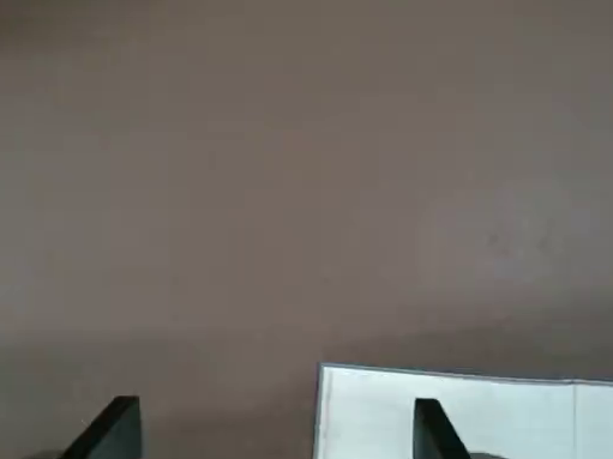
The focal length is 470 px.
Input: In this picture, how far from the camera is the spot at (444, 97) (millimeters)?
Output: ~292 millimetres.
Input: depth from camera for the spot at (235, 145)
Measure in millimeters.
Output: ~285 millimetres.
Input: Which is the more faraway one, the spot at (436, 439) or the spot at (535, 118)?
Output: The spot at (535, 118).
Input: Between the spot at (304, 296) and the spot at (157, 58), what's the distance (millimeters)?
Output: ~172 millimetres.
Input: Can you estimate how far the spot at (470, 140) is from the spot at (444, 97) (millimeters)?
Output: ~31 millimetres.
Input: What is the depth value of the spot at (470, 140) (millimeters)?
Output: ~289 millimetres.
Input: What's the distance from my viewpoint to the spot at (157, 58) (millimeters)?
Output: ~291 millimetres.
